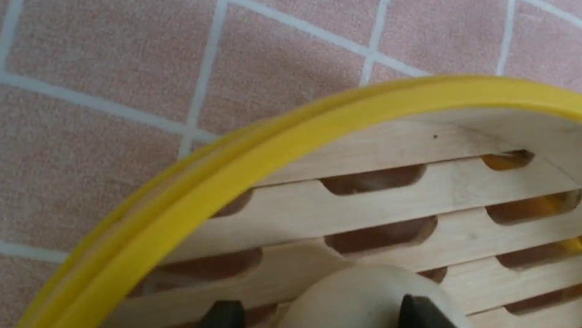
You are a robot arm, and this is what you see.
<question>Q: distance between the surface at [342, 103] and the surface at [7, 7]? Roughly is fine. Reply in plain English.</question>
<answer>About 9 cm apart.</answer>
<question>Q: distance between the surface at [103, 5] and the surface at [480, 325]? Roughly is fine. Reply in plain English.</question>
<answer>About 13 cm apart.</answer>
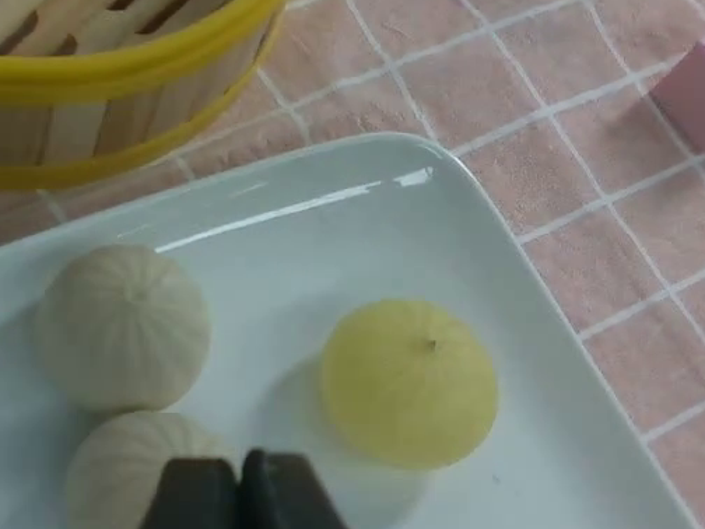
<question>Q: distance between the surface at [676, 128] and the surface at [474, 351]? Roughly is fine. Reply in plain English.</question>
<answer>About 17 cm apart.</answer>
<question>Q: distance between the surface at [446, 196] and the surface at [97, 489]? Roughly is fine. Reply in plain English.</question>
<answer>About 16 cm apart.</answer>
